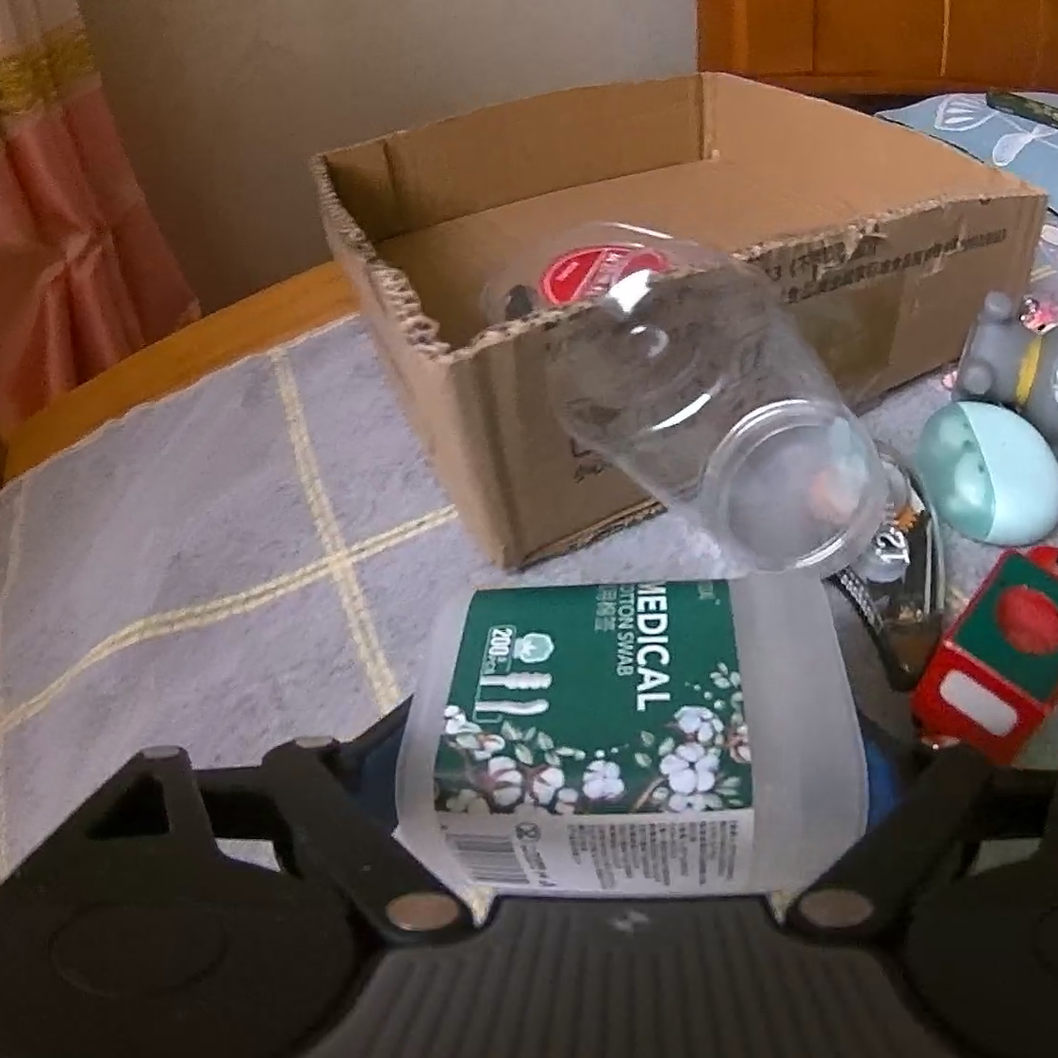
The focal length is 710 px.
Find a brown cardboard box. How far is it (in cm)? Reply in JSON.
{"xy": [885, 234], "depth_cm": 18.9}
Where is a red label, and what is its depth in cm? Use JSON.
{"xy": [582, 272], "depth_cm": 21.0}
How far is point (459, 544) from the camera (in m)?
0.212
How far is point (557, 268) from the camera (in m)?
0.212
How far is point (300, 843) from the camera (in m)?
0.071
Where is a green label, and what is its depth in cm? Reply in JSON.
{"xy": [587, 698], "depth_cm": 11.7}
